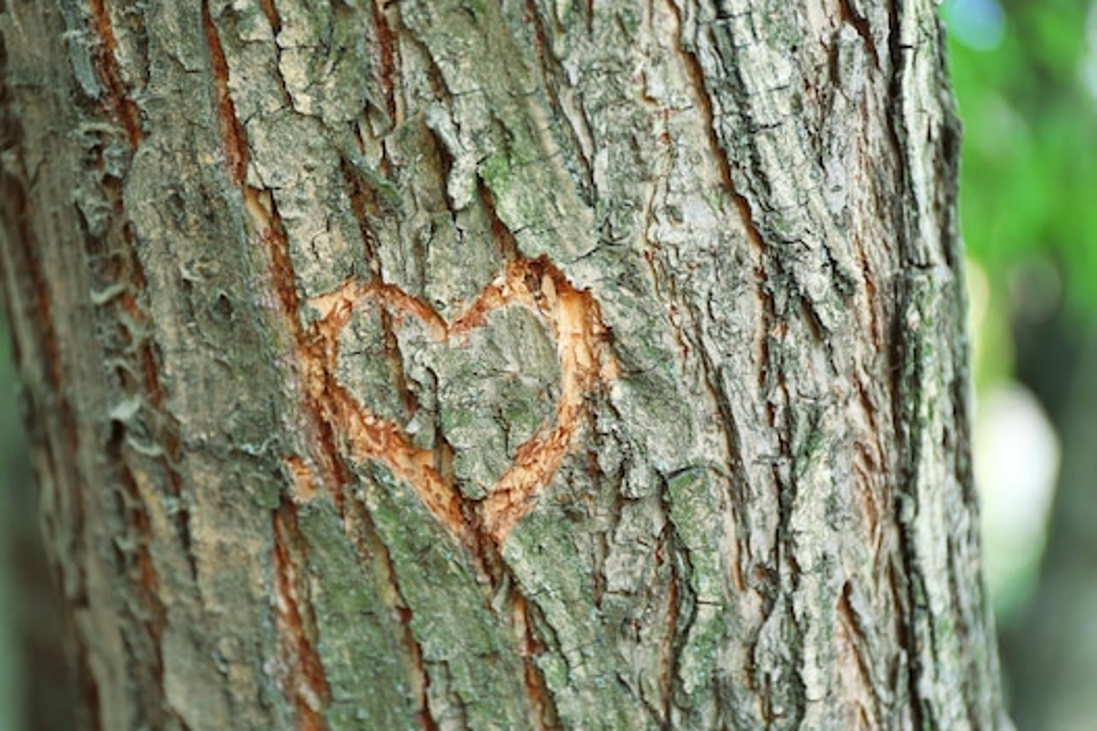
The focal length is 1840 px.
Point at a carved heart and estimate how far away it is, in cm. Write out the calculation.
Pixel: (421, 461)
Endpoints: (313, 402), (613, 369)
Span in the image = √((613 - 313)² + (402 - 369)²) = 302 px
True span ≈ 10.0 cm
Depth = focal length · true span / span in the image = 1840 · 10.0 / 302 = 60.9 cm
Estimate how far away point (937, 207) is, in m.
0.648
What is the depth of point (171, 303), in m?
0.618
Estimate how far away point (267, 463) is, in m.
0.624
